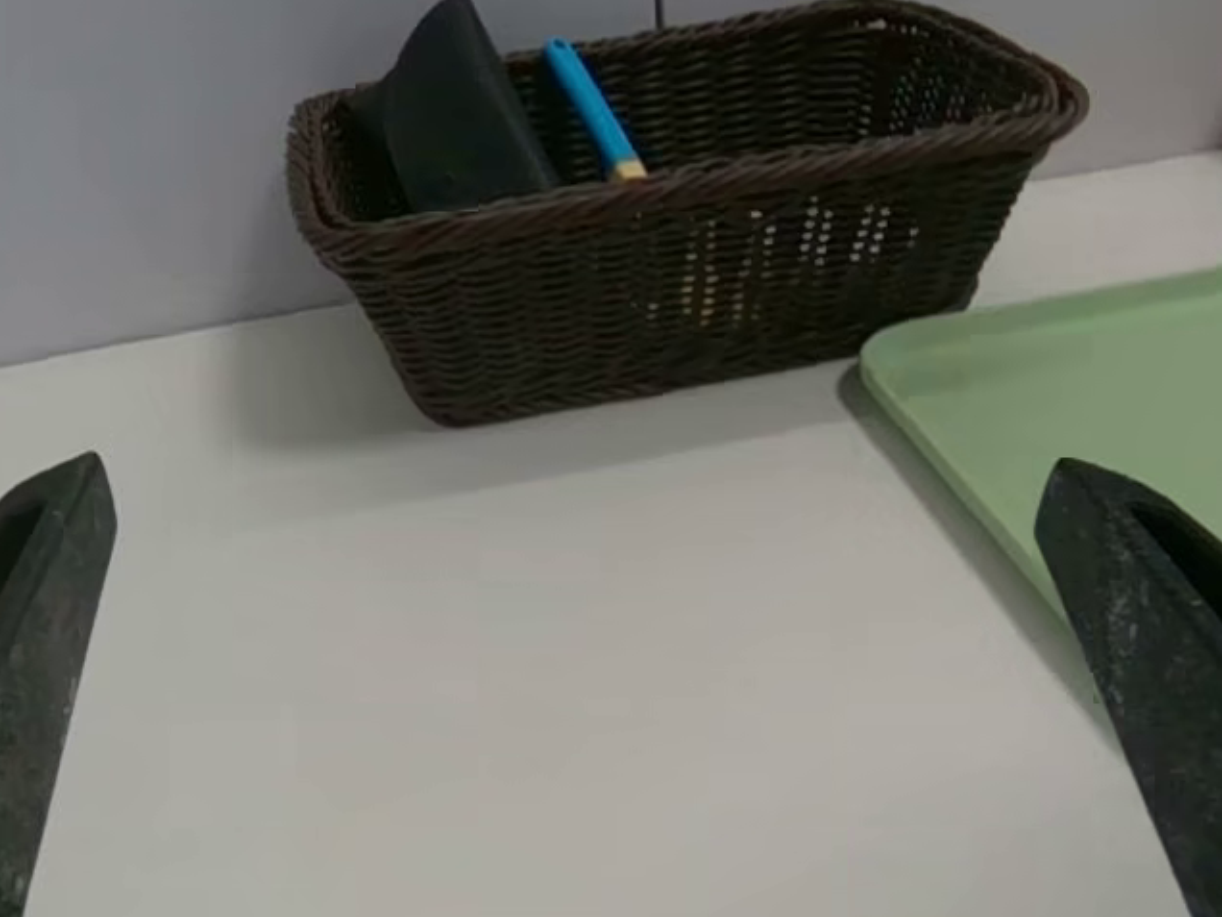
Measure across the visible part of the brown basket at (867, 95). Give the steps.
True span ≈ 25.8 cm
Opposite edges: (333, 269), (1054, 141)
Apparent span = sqrt((1054 - 333)^2 + (269 - 141)^2) = 732 px
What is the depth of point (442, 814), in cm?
33.9
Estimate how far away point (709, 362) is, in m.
0.501
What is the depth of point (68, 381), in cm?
61.9
